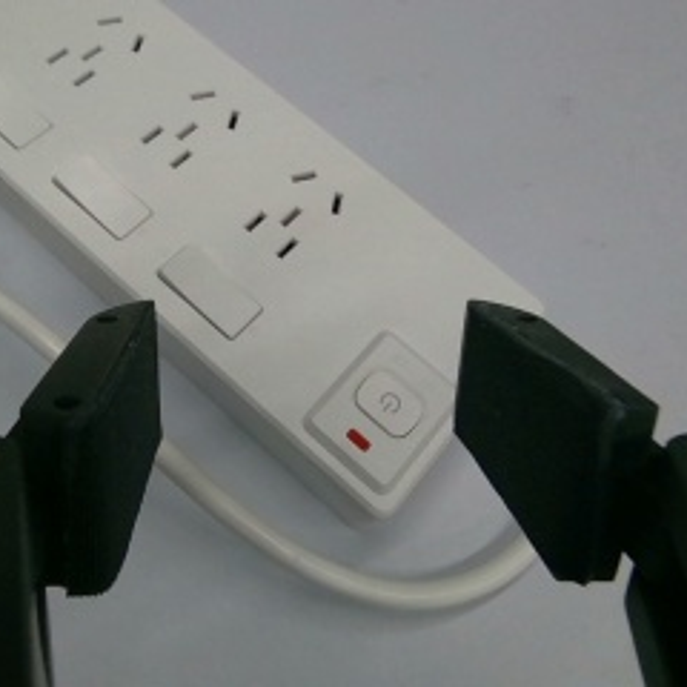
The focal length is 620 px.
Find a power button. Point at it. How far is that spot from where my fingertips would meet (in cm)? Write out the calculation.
Where the fingertips would meet: at (324, 354), depth ≈ 11.2 cm
Power button: at (390, 399), depth ≈ 16.8 cm
Ahead = object depth - fingertip depth = 16.8 - 11.2 = 5.6 cm
Right of the fingertips ≈ 2.3 cm
Down from the fingertips ≈ 1.3 cm
Distance = √(ahead² + right² + down²) = √(5.6² + 2.3² + 1.3²) = 6.2 cm
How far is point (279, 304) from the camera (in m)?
0.178
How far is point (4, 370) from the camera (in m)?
0.187
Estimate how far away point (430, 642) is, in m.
0.172
